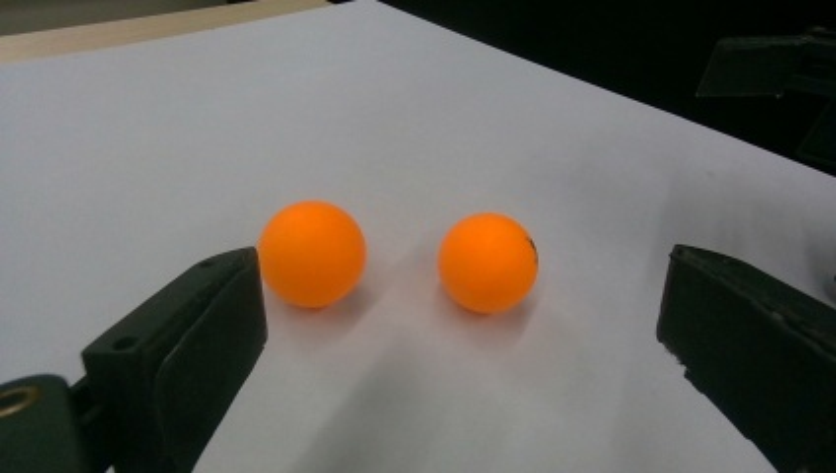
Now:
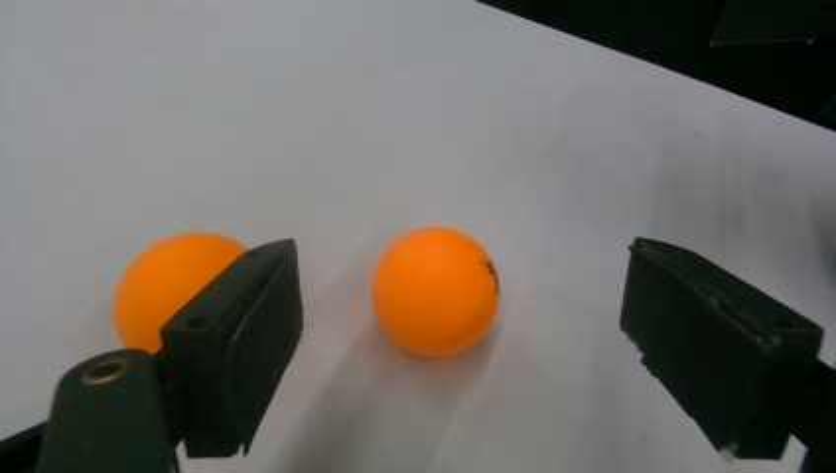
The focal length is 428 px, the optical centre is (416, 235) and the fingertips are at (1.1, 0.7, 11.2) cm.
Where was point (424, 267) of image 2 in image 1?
[482, 239]
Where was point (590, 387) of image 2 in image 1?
[610, 353]
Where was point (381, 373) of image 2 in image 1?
[440, 327]
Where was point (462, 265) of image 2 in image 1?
[510, 241]
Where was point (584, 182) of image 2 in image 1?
[606, 201]
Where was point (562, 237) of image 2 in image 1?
[588, 242]
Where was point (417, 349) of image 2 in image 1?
[472, 307]
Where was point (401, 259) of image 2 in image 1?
[464, 233]
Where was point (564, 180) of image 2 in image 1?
[589, 198]
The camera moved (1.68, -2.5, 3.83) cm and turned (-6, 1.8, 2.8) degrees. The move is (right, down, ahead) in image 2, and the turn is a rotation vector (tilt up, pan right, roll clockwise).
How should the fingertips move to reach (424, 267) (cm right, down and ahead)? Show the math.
Same point in image 1: (482, 239)
Lens distortion: small
With the camera's turn undone = (482, 239) rotated by (6, -1.8, -2.8) degrees = (468, 191)
Shift in y = 191 − 267 = -76 px
Pixels from centre = 191 − 235 = -44 px
Depth = (focal length × move down − pixels from centre × move ahead) / shift = (428 × (-2.5) − (-44) × 3.83) / (-76) = (-1070 − (-168.52)) / (-76) = -901.48 / (-76) = 11.9 cm
Right of the camera = (x − centre x) × depth / focal length = (424 − 416) × 11.9 / 428 = 0.2 cm
Down from the camera = (y − centre y) × depth / focal length = (267 − 235) × 11.9 / 428 = 0.9 cm
Offset = (right, down, depth) − fingertips = (0.2, 0.9, 11.9) − (1.1, 0.7, 11.2) = (-0.9, 0.2, 0.7) cm
Between the fingers? maybe
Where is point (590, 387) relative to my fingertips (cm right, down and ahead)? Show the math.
Same point in image 1: (610, 353)
Lens distortion: small
With the camera's turn undone = (610, 353) rotated by (6, -1.8, -2.8) degrees = (594, 296)
Shift in y = 296 − 387 = -91 px
Pixels from centre = 296 − 235 = 61 px
Depth = (focal length × move down − pixels from centre × move ahead) / shift = (428 × (-2.5) − 61 × 3.83) / (-91) = (-1070 − 233.63) / (-91) = -1303.63 / (-91) = 14.3 cm
Right of the camera = (x − centre x) × depth / focal length = (590 − 416) × 14.3 / 428 = 5.8 cm
Down from the camera = (y − centre y) × depth / focal length = (387 − 235) × 14.3 / 428 = 5.1 cm
Offset = (right, down, depth) − fingertips = (5.8, 5.1, 14.3) − (1.1, 0.7, 11.2) = (4.7, 4.4, 3.1) cm
Between the fingers? no
